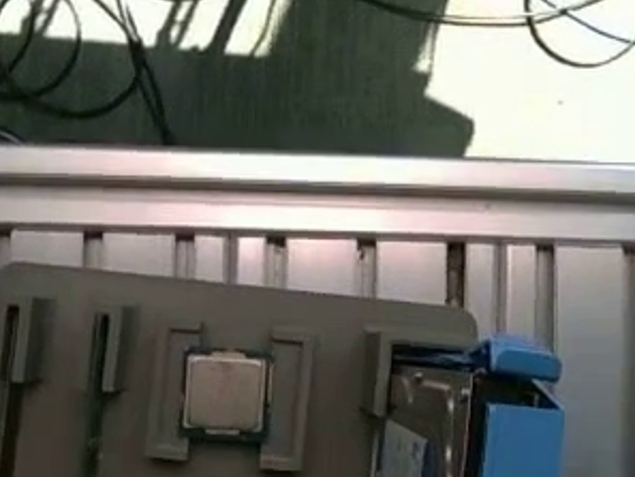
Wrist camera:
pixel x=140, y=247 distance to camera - 37.0 cm
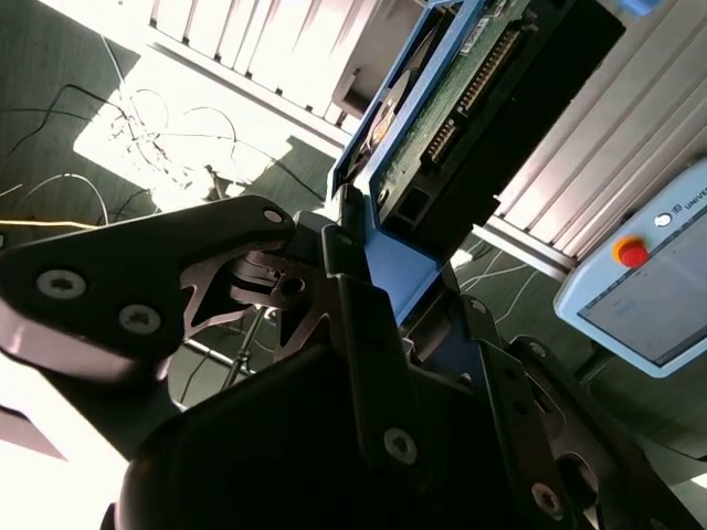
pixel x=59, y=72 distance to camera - 138.4 cm
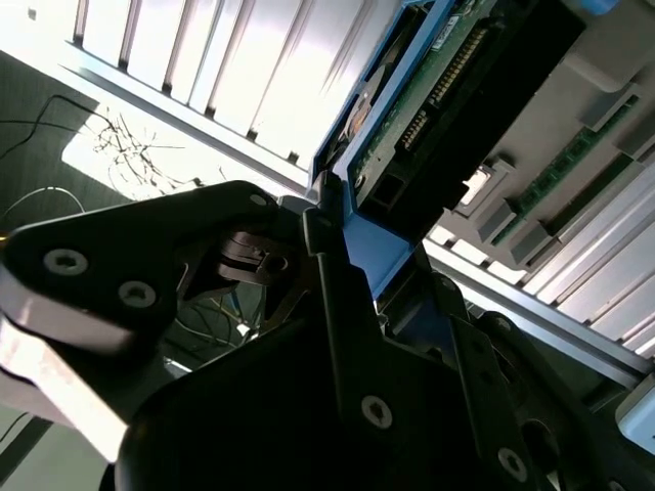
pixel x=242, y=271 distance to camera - 10.7 cm
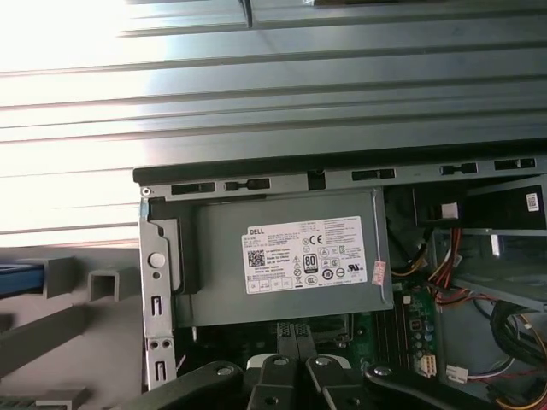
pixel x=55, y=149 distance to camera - 37.6 cm
